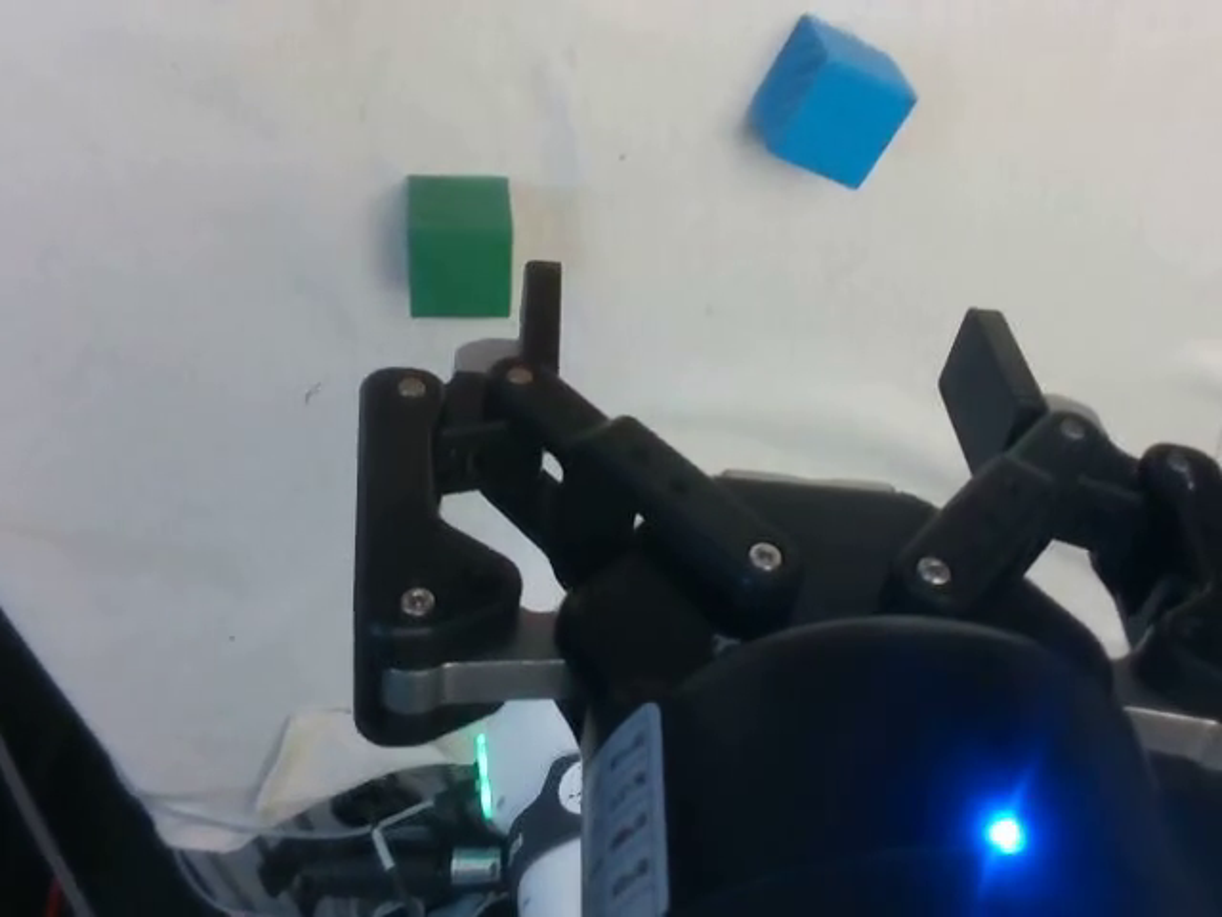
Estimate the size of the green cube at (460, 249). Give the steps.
True size ≈ 6.8 cm
Opposite edges: (460, 176), (460, 316)
Size in the image = 316 - 176 = 140 px
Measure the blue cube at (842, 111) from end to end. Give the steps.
True size ≈ 6.7 cm
Opposite edges: (770, 69), (890, 139)
Size in the image = √((890 - 770)² + (139 - 69)²) = 139 px
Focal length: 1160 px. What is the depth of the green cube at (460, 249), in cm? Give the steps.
Depth = focal length · true size / size in the image = 1160 · 6.8 / 140 = 56.3 cm
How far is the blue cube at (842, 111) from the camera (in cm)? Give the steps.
Depth = focal length · true size / size in the image = 1160 · 6.7 / 139 = 55.9 cm
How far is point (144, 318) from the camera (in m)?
0.60
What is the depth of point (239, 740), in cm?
84.2
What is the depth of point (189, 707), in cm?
81.3
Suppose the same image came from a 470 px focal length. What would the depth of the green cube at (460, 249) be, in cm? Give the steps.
Depth = focal length · true size / size in the image = 470 · 6.8 / 140 = 22.8 cm
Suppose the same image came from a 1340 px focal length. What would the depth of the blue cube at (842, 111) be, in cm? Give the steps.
Depth = focal length · true size / size in the image = 1340 · 6.7 / 139 = 64.6 cm
